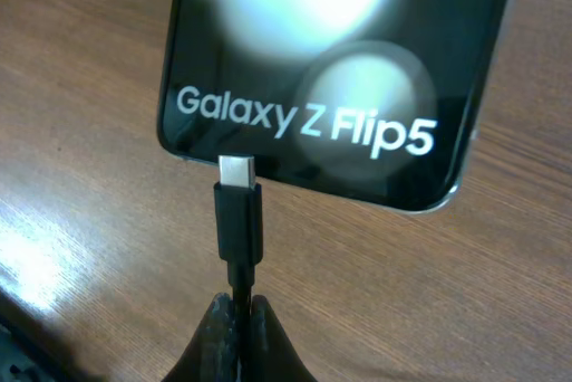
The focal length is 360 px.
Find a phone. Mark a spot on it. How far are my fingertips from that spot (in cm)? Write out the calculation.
Where the fingertips would meet: at (244, 313), depth: about 9.5 cm
Phone: at (323, 80), depth: about 7.8 cm
Ahead = object depth - fingertip depth = 7.8 - 9.5 = -1.7 cm
Right of the fingertips: about 1.7 cm
Down from the fingertips: about -5.6 cm
Total distance = sqrt(ahead^2 + right^2 + down^2) = sqrt((-1.7)^2 + 1.7^2 + (-5.6)^2) = 6.1 cm
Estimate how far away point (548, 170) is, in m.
0.28
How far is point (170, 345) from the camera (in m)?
0.30
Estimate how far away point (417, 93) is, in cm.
7.1
